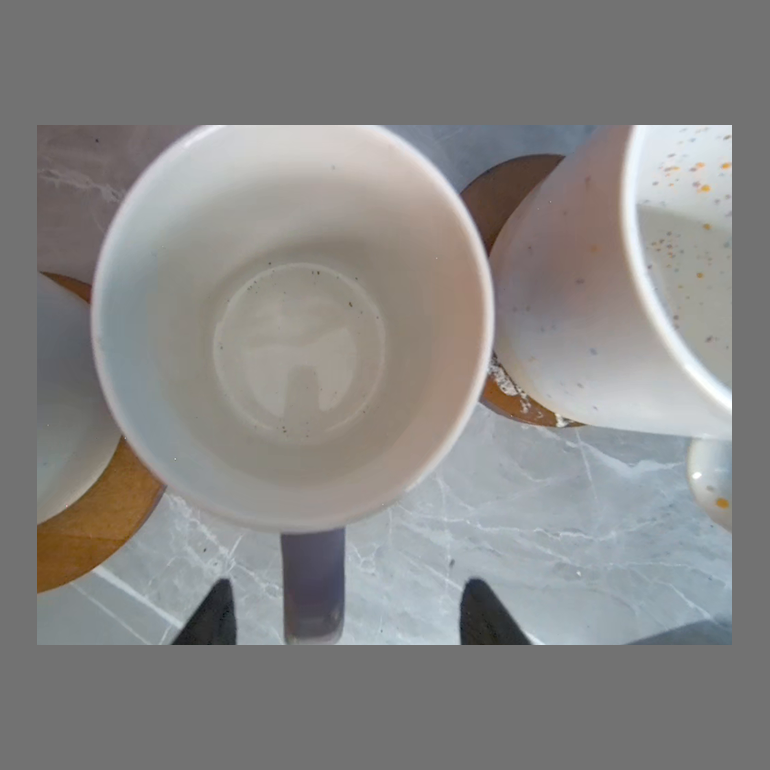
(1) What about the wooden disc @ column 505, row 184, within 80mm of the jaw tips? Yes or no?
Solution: No
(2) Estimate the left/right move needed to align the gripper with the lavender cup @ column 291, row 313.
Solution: 21mm to the left
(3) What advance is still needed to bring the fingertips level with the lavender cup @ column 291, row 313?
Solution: 111mm
